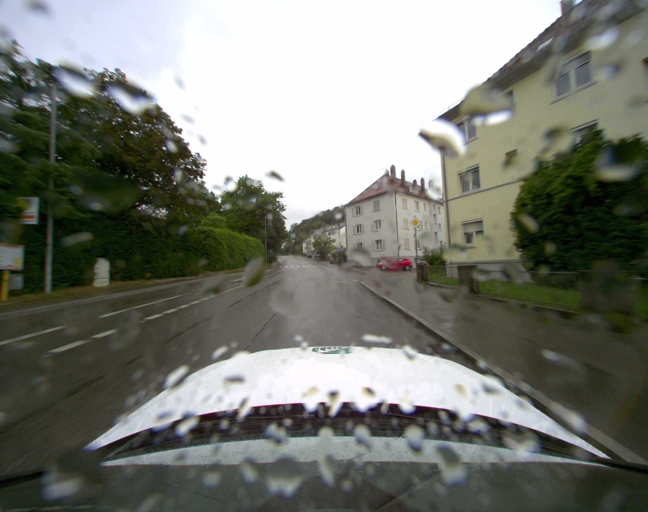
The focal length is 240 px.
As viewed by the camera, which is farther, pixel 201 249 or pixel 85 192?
pixel 201 249

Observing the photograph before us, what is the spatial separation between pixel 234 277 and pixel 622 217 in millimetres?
19793

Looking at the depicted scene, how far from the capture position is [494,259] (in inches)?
465

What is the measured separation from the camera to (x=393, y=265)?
27353 millimetres

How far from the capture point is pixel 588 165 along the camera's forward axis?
19.5 ft

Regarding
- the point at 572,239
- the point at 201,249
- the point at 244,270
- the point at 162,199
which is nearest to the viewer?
the point at 572,239

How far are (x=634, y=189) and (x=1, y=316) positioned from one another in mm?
16108

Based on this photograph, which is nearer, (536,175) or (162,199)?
(536,175)

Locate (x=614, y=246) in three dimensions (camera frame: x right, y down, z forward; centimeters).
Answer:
(677, -18, 574)

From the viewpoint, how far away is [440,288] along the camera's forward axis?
893cm

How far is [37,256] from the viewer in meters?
8.77

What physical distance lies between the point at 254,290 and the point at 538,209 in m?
10.8

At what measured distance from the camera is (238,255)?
26856mm

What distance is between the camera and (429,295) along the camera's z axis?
7936 mm

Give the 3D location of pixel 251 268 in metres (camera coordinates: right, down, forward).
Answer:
(-9.39, 1.71, 29.45)

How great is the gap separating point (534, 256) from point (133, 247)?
1768 cm

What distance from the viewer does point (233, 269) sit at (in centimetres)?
2570

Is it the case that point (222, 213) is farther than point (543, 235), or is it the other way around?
point (222, 213)

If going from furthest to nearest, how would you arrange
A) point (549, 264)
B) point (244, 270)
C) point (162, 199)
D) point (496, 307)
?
point (244, 270)
point (162, 199)
point (549, 264)
point (496, 307)

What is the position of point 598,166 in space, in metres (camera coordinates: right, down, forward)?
(6.54, -2.10, 5.88)

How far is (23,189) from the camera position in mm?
8748

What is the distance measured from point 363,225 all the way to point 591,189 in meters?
29.7

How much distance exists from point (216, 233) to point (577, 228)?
23.5 meters
